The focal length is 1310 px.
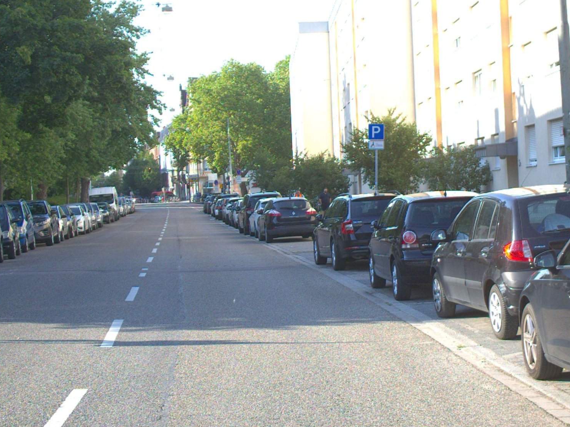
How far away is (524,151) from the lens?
46.1 m

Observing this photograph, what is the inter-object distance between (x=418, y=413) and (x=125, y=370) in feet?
11.8

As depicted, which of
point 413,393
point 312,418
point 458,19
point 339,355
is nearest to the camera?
point 312,418

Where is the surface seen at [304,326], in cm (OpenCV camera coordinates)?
(24, 138, 1617)

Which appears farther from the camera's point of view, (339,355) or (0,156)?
(0,156)

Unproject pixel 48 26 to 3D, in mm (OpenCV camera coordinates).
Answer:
(-7634, -5975, 42243)

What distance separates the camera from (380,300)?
19.7 metres

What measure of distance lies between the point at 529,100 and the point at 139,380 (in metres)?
36.1

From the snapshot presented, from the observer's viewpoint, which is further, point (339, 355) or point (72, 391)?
point (339, 355)

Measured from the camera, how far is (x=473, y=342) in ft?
45.3

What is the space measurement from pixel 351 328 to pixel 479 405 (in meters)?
5.90

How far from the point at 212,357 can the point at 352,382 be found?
232 centimetres

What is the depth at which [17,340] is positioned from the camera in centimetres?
1470

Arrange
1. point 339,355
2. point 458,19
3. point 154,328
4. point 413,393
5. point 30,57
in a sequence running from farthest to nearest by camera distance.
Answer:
point 458,19
point 30,57
point 154,328
point 339,355
point 413,393

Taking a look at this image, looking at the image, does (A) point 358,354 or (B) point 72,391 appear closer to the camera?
(B) point 72,391

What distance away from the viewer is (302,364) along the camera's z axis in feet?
40.9

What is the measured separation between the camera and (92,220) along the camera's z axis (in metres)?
62.2

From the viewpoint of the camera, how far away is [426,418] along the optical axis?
930 cm

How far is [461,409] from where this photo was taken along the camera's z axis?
32.1 feet

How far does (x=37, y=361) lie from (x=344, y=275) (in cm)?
1346

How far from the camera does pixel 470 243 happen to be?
1490cm

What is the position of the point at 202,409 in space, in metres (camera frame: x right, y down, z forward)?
(-0.62, 1.46, 9.82)

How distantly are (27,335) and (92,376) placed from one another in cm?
368
